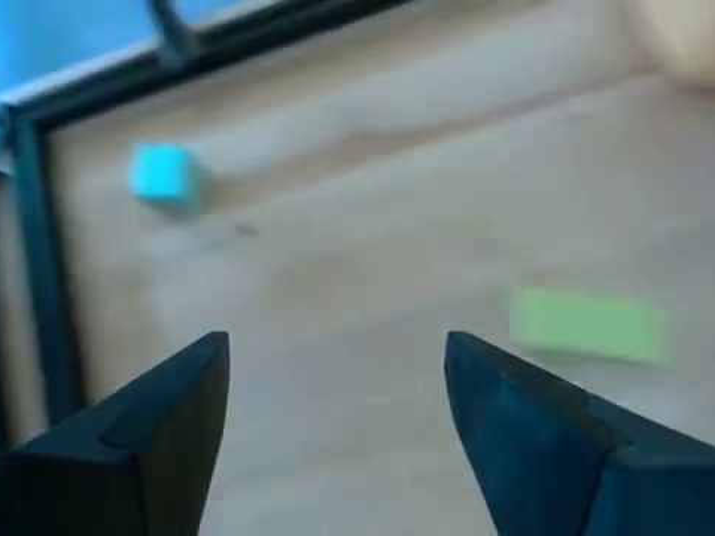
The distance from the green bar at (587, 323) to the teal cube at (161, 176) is 25.5 centimeters.
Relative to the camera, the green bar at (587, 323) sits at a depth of 25.9 centimeters.
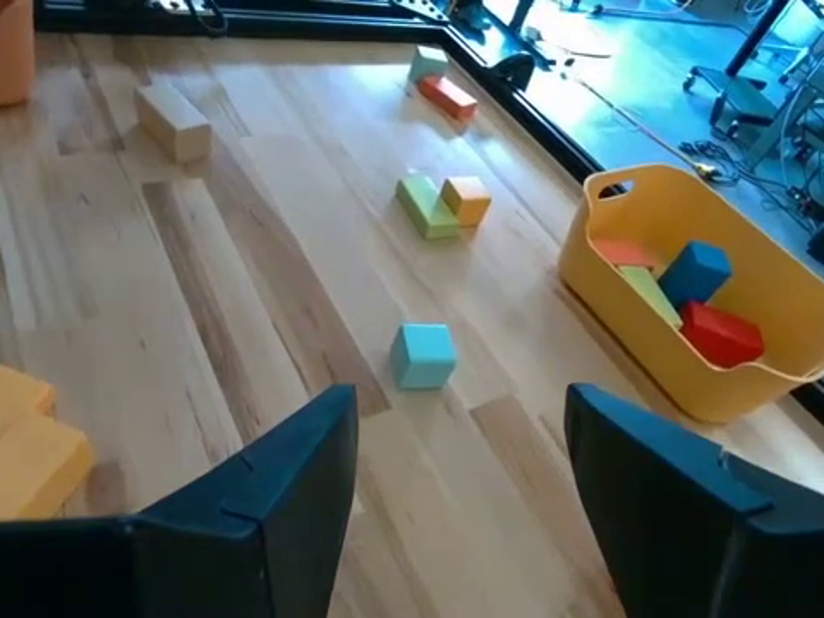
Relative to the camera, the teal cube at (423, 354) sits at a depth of 32.7 centimeters.
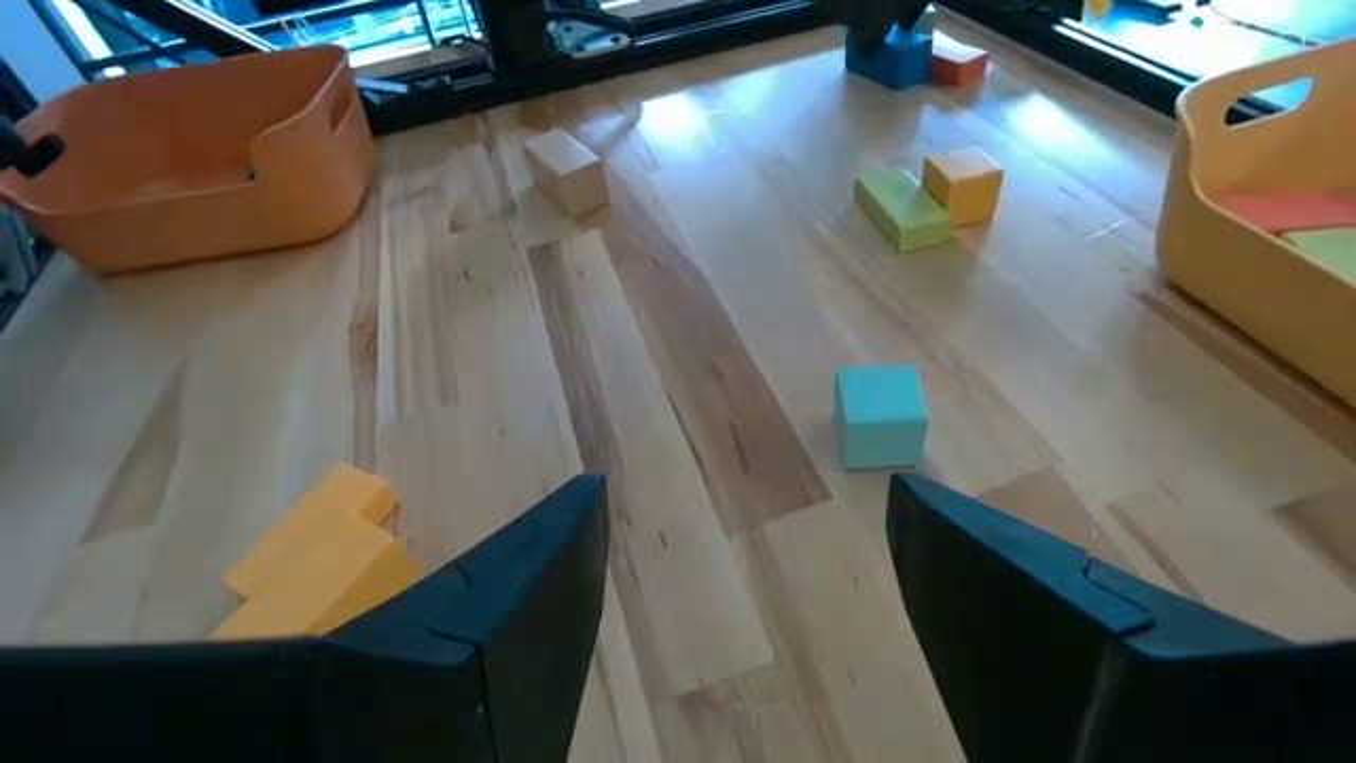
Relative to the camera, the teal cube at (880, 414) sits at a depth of 25.0 centimeters.
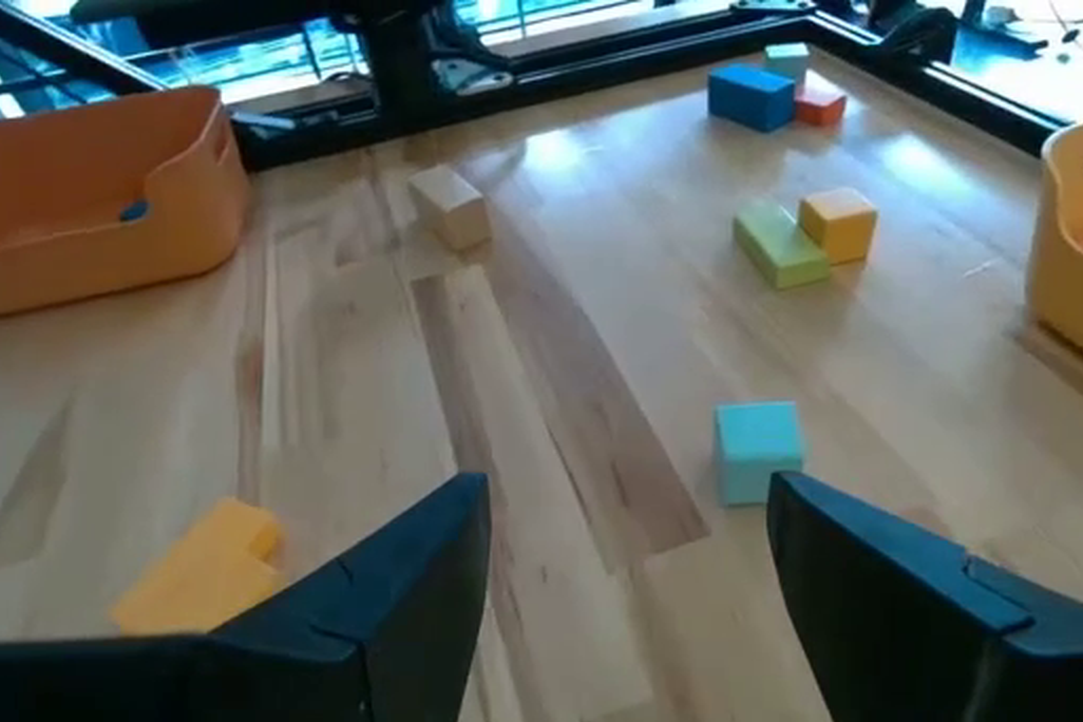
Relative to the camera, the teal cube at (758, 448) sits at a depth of 25.4 centimeters.
